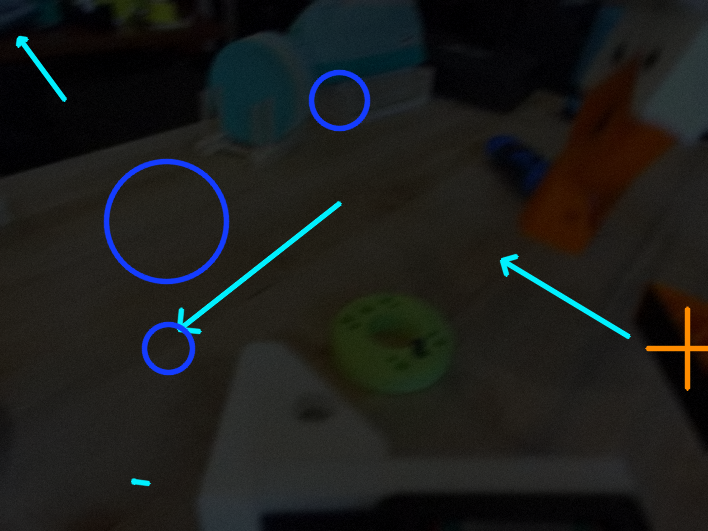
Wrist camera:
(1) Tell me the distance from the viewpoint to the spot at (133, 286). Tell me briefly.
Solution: About 43.8 cm.
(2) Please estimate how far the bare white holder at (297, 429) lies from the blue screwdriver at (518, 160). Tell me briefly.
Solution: About 57.2 cm apart.
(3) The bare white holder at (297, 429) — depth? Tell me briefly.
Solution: Estimated at 10.4 cm.
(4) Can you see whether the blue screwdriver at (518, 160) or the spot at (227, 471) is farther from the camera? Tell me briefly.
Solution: Probably the blue screwdriver at (518, 160).
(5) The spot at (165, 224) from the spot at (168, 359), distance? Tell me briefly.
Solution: About 17.6 cm, straight-line.
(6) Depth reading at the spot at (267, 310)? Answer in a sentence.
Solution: It's roughly 42.4 cm from the lens.
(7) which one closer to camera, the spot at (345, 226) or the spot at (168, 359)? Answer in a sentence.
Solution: The spot at (168, 359) is nearer the lens.
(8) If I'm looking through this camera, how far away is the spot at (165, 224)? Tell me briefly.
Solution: Close to 51.3 cm.
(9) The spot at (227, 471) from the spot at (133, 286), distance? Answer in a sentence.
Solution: I'd say 37.4 cm.
